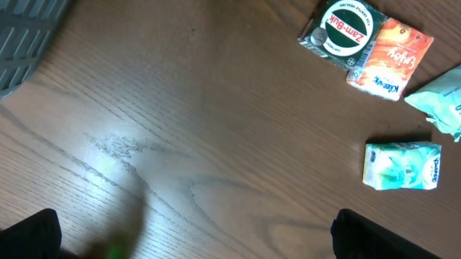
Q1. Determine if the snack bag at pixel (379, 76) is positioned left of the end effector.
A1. no

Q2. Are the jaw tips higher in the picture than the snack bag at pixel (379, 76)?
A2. No.

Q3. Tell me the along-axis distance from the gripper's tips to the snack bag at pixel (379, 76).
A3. Close to 217 mm.

